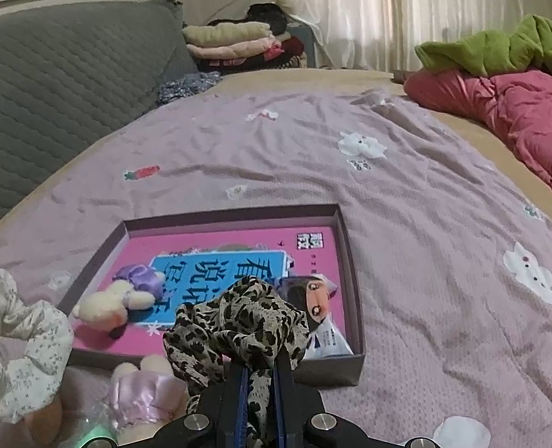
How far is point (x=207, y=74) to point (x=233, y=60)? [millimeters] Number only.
290
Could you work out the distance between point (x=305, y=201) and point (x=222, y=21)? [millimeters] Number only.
2075
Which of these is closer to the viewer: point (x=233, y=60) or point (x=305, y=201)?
point (x=305, y=201)
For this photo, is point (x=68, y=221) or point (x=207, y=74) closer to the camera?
point (x=68, y=221)
